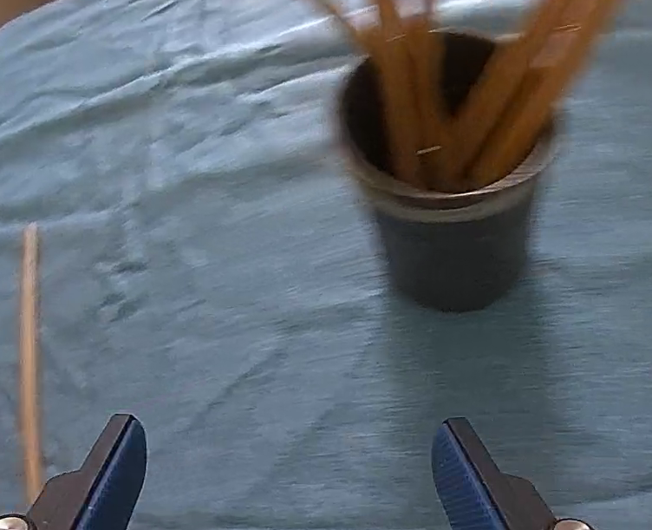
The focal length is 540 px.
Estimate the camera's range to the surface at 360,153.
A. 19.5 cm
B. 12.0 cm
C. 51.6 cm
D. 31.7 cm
A.

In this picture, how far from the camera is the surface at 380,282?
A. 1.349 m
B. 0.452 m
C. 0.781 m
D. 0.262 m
D.

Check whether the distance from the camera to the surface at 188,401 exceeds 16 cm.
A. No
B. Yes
B.

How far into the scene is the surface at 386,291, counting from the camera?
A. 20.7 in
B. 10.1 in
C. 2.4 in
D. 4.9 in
B.

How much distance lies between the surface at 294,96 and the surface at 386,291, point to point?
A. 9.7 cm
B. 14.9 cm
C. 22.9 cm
B.

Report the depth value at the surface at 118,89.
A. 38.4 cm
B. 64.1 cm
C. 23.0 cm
A.

